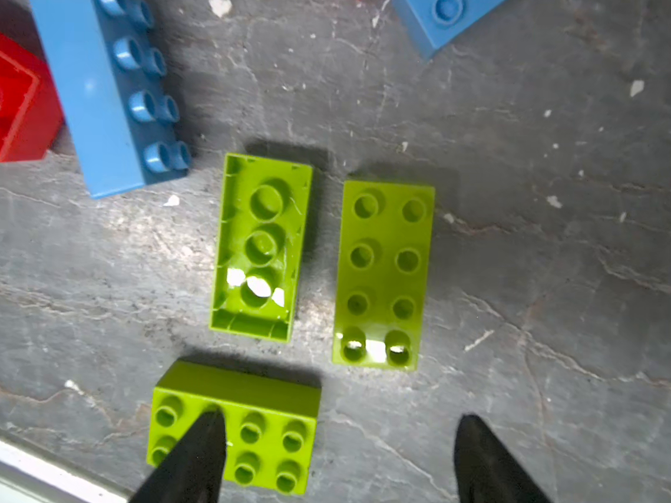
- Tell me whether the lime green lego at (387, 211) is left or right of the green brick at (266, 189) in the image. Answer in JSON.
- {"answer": "right"}
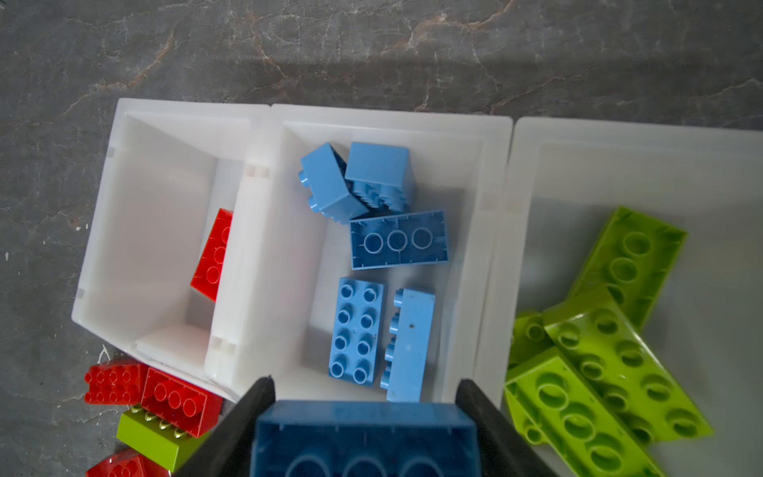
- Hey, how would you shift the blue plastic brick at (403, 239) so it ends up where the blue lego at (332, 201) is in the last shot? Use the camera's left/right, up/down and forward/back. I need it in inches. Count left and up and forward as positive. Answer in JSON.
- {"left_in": 1.7, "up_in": 0.8, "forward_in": -1.2}
